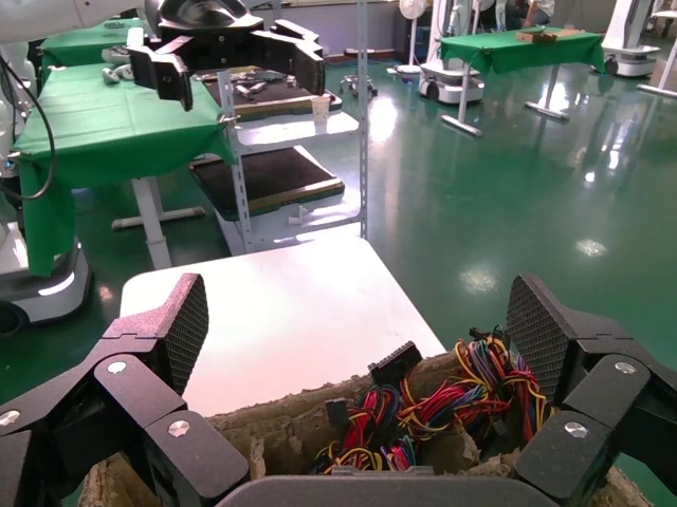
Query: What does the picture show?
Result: A robot gripper is poised over a worn box of colourful cables beside a white table, in a room with a shiny green floor and other robots.
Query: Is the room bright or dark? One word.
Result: Bright
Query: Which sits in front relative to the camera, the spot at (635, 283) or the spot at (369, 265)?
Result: The spot at (369, 265) is closer to the camera.
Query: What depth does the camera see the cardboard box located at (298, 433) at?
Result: I'd estimate 41.9 cm.
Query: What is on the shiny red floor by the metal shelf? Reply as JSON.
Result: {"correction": "The floor is green, not red."}
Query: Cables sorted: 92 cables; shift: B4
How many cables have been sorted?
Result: 92 cables have been sorted.
